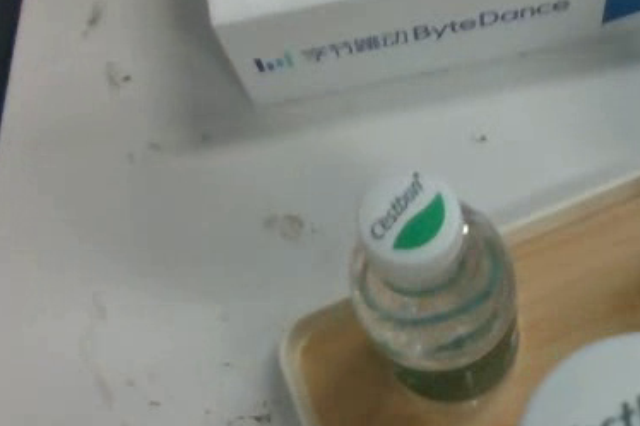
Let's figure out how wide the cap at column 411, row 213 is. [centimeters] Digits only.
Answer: 3.1
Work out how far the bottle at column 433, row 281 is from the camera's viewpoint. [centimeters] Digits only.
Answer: 33.2
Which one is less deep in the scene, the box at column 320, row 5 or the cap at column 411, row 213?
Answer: cap
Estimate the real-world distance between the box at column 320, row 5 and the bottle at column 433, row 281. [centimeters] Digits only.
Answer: 18.7
